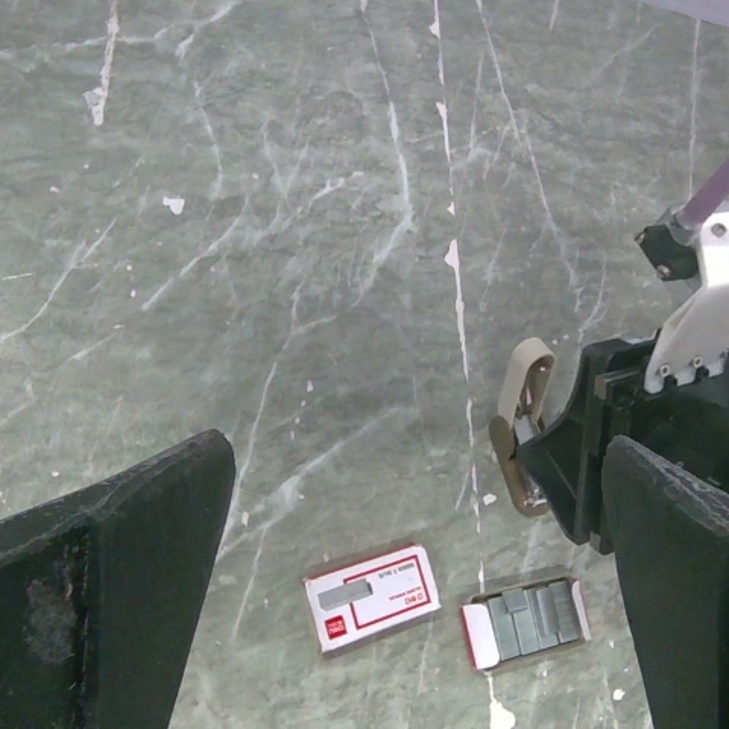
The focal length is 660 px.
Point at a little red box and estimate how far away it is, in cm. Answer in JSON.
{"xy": [374, 596], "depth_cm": 34.9}
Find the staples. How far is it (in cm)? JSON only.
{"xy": [532, 621], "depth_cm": 38.5}
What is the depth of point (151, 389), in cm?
35.5
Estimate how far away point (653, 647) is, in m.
0.113
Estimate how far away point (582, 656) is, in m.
0.396
